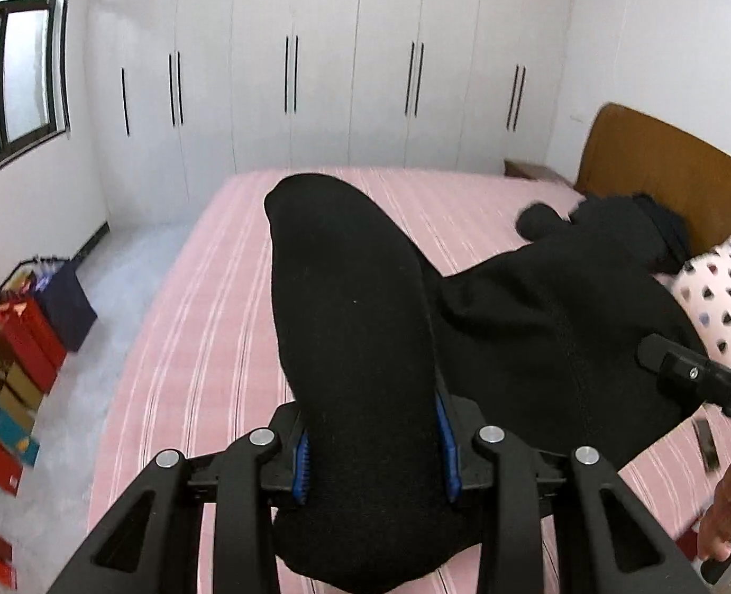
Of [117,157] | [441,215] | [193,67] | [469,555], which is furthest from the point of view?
[117,157]

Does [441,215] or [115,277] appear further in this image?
[115,277]

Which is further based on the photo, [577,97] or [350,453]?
[577,97]

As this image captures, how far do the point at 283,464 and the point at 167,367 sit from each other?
1.999 ft

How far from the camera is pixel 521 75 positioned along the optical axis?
1.783m

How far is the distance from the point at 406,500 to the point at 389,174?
1513 millimetres

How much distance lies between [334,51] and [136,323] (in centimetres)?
193.7

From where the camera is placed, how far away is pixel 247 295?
73.8cm

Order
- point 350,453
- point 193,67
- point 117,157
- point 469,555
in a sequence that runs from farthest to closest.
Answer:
point 117,157 → point 193,67 → point 469,555 → point 350,453

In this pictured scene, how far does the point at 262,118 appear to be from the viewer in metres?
1.816

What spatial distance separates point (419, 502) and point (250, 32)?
2270 mm

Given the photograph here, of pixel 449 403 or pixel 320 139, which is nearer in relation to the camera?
pixel 449 403

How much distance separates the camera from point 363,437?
0.280 feet

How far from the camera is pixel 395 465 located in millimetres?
82

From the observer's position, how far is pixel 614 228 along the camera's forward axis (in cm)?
99.1

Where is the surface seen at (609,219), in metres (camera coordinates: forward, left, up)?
(1.020, -0.982, 0.308)

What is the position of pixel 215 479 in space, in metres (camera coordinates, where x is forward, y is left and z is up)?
(0.067, 0.038, -0.046)

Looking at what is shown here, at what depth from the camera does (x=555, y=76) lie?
1.774 m

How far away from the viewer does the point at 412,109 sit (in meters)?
1.929

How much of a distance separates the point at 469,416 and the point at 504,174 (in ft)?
8.744

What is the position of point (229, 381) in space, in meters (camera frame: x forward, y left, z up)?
(0.546, 0.249, -0.154)

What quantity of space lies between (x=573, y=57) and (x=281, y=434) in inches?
111.30

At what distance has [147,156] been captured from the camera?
5.886ft
